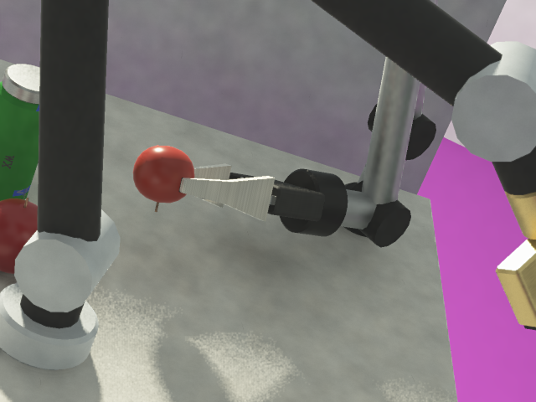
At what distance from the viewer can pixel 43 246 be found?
4.675 feet

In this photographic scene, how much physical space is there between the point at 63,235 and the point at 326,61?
0.706m

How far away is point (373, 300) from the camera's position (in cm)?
177.8

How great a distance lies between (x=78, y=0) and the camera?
4.387ft

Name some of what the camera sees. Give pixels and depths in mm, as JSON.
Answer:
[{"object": "jar", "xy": [18, 130], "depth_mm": 1630}]

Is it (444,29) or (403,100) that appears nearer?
(444,29)

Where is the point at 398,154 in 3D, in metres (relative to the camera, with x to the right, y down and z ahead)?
(0.138, -0.049, 1.768)

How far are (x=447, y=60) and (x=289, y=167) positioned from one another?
0.715 m

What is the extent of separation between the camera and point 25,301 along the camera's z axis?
4.845 feet

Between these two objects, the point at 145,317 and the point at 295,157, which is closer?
the point at 145,317

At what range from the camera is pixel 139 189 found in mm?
1624

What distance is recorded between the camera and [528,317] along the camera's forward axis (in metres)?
1.316

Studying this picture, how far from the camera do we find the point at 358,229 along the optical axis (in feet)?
6.172

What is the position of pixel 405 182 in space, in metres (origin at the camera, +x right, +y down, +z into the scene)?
(0.177, -0.023, 2.139)

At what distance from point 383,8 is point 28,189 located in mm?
556

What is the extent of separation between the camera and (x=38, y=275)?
56.63 inches

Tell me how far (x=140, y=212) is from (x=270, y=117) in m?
0.379

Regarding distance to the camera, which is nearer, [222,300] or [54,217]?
[54,217]
